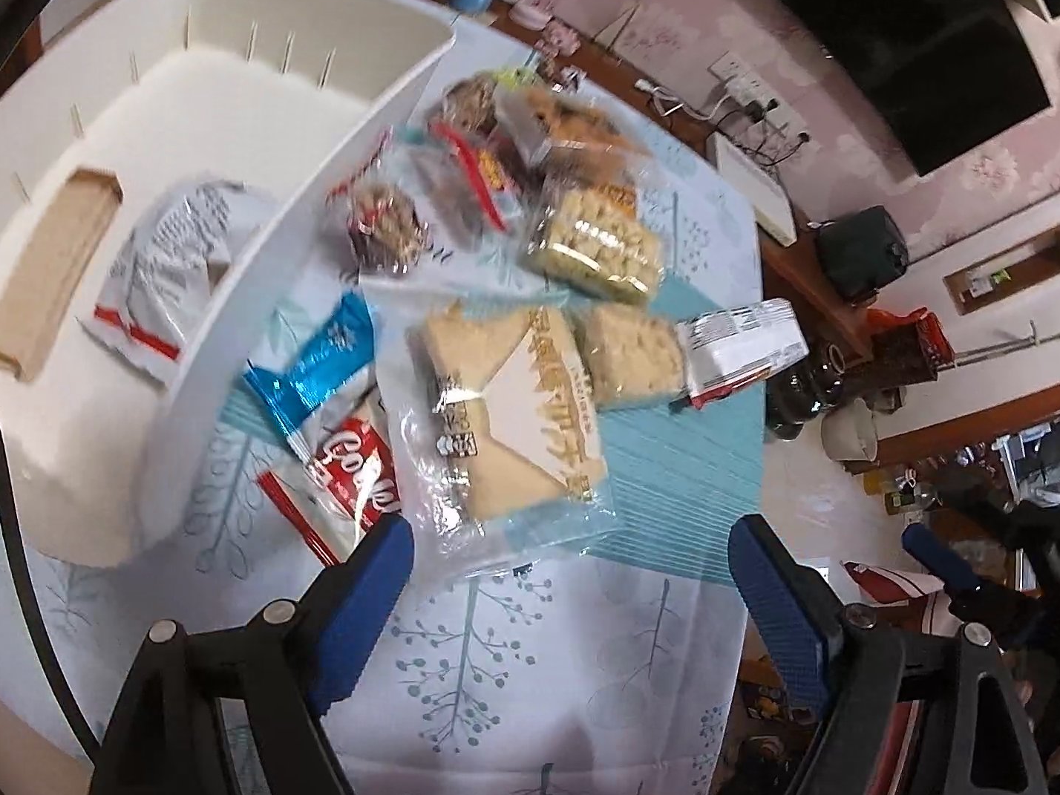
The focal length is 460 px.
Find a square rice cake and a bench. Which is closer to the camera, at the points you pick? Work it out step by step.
Square rice cake: pixel (629, 355), depth ≈ 29.3 cm
Bench: pixel (537, 698), depth ≈ 23.4 cm
Compare the depths: 23.4 < 29.3
Closer to the camera: bench
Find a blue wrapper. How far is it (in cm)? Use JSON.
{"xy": [323, 362], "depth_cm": 20.1}
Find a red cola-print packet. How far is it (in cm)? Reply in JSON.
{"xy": [354, 481], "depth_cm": 19.4}
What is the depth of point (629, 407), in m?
0.314
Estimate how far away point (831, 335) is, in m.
1.400
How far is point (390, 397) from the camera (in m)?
0.211
